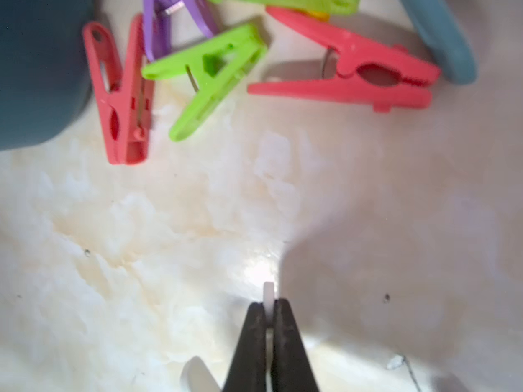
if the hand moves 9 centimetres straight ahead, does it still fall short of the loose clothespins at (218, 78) no
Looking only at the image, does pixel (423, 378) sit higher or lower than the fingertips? lower
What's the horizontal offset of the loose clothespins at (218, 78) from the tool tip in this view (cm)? left: 2.0 centimetres
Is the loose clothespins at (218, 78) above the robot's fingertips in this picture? yes
